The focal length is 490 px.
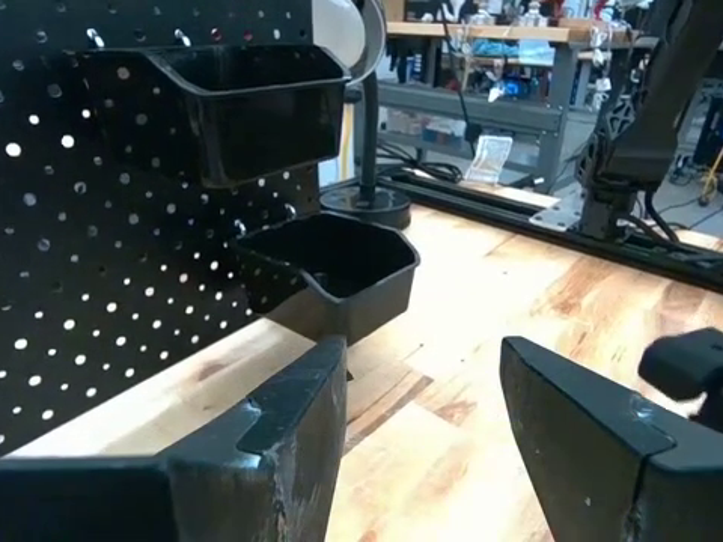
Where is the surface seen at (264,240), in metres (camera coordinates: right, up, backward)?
(-0.072, 0.023, -0.368)

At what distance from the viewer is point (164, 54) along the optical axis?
0.280m

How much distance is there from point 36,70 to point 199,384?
22.9 cm

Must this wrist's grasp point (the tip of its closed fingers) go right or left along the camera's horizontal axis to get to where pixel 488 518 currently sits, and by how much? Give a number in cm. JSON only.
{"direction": "right", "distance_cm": 5.9}

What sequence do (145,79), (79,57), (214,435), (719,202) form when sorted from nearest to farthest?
(214,435) < (145,79) < (79,57) < (719,202)

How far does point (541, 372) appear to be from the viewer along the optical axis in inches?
3.27

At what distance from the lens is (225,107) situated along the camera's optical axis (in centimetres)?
19.5

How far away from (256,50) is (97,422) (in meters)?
0.265

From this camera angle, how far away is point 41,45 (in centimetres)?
24.4

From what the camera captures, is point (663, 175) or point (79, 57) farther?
point (663, 175)

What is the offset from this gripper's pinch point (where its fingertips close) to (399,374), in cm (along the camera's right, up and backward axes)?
(1.7, -6.2, -28.1)

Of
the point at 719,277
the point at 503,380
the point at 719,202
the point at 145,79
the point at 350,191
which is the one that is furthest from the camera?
the point at 719,202

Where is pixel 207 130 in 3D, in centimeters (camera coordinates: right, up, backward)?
(-6.1, 5.5, -19.5)

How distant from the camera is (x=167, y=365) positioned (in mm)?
358

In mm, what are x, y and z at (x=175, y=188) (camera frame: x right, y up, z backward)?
(-121, 53, -322)

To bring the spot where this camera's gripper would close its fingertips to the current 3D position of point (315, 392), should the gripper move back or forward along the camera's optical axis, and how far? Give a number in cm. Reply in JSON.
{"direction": "back", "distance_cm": 3.0}

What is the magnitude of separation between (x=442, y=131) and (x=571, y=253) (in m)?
2.360

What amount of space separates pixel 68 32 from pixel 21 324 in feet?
0.513

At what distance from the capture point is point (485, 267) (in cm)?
56.5

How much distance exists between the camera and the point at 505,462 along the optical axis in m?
0.310

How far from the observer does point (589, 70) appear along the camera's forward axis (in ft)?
6.979

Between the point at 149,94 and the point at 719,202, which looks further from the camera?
the point at 719,202

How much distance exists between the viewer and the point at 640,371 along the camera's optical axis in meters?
0.277

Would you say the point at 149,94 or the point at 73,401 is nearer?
the point at 149,94

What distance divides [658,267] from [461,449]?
379mm

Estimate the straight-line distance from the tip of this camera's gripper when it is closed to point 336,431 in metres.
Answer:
0.025

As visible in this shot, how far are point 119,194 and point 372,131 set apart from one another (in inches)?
16.61
